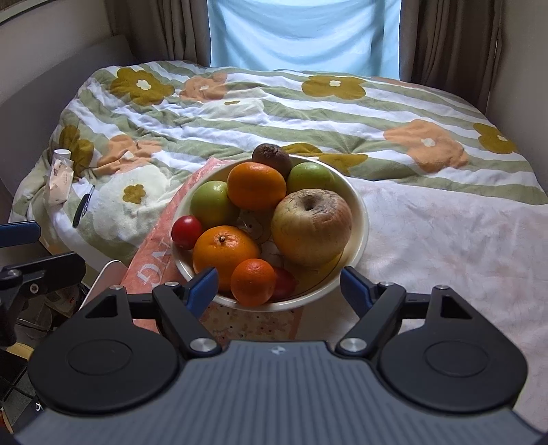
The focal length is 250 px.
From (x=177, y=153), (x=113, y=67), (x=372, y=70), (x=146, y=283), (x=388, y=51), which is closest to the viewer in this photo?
(x=146, y=283)

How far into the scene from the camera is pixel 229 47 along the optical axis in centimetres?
135.0

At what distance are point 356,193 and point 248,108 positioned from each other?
739 mm

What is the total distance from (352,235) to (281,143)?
1.819ft

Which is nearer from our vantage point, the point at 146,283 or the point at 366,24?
the point at 146,283

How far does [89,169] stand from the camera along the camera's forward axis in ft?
2.392

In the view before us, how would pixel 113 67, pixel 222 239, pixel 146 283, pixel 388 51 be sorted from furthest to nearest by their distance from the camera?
pixel 388 51
pixel 113 67
pixel 146 283
pixel 222 239

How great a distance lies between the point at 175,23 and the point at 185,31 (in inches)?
3.37

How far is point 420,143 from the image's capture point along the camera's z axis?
69.7 cm

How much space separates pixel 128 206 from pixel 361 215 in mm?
584

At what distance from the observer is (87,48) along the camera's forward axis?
2.873ft

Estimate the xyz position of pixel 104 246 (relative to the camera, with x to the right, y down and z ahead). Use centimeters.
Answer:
(-45.1, 9.7, 55.6)

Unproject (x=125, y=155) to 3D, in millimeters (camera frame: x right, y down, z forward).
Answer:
(-528, -190, 767)

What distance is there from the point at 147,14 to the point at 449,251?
1.728m

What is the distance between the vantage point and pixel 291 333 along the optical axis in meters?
0.209

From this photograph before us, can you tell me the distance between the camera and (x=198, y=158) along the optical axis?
2.435ft

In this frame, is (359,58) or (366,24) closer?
(366,24)

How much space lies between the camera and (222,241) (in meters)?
0.212

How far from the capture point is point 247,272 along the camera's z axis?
0.620 feet

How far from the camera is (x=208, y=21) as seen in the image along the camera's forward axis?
120.8cm

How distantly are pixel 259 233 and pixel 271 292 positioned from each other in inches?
2.70

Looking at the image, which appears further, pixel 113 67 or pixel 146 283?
pixel 113 67

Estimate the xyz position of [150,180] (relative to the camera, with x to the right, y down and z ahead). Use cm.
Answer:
(-35.8, -8.5, 66.4)
